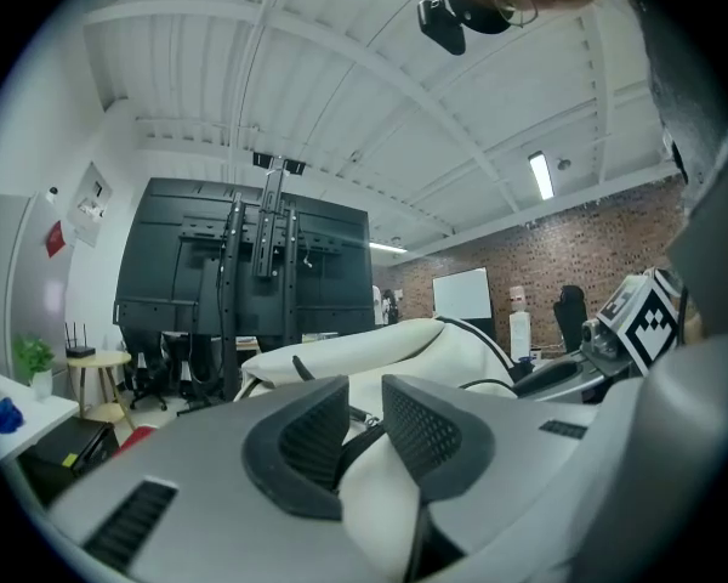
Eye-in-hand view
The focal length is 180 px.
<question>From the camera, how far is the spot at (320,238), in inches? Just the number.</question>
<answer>30.5</answer>
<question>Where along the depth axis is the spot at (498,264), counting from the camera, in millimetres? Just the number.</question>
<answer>3205</answer>
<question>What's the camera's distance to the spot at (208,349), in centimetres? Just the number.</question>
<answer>121.3</answer>
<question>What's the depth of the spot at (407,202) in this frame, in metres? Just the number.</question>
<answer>3.056</answer>
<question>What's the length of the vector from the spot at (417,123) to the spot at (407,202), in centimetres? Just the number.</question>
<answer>162.8</answer>
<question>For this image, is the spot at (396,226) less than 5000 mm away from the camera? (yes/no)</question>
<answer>yes</answer>
